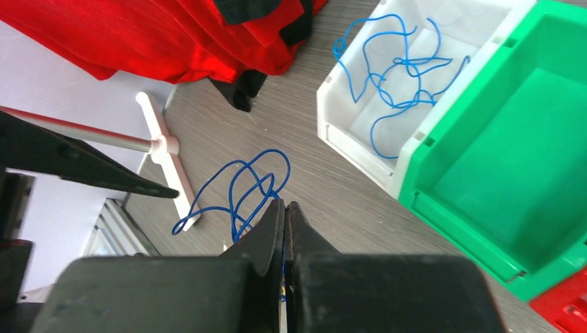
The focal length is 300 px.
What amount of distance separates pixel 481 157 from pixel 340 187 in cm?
14.7

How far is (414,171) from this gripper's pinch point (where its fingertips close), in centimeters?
14.5

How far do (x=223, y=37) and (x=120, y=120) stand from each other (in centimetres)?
45.1

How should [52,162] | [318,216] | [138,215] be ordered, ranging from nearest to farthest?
[52,162]
[318,216]
[138,215]

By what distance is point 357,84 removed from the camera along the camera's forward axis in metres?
0.324

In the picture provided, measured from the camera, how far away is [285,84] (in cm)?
44.8

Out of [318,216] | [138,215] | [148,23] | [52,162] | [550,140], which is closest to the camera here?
[52,162]

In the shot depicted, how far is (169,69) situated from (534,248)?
57.6 cm

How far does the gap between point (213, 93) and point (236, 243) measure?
0.500m

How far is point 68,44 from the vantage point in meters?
0.487

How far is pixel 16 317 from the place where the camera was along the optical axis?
16.6 centimetres

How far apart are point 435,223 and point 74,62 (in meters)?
0.618

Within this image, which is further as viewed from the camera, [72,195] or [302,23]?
[72,195]

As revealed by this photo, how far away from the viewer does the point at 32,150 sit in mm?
131

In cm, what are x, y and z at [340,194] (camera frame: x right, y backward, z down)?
(6.0, -35.9, 2.9)

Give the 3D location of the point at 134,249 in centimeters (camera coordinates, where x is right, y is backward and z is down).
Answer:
(-30.9, -59.2, 15.7)

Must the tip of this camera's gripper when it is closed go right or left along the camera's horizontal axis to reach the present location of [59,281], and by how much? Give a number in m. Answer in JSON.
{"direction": "left", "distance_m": 0.023}

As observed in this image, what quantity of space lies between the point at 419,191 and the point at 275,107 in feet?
0.845

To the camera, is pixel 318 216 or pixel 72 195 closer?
pixel 318 216

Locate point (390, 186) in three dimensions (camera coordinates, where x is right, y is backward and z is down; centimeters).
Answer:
(9.6, -28.5, 1.5)

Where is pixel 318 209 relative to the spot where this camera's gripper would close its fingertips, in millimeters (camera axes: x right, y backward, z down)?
(39, -222, 30)

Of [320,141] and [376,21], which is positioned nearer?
[376,21]

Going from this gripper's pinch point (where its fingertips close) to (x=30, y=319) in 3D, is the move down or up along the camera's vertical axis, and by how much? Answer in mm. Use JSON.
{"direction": "down", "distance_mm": 65}

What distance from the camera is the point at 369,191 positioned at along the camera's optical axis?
0.338 meters

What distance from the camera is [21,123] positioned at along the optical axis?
0.125 metres

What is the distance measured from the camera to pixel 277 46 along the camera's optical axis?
391 mm

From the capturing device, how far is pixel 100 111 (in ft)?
2.070
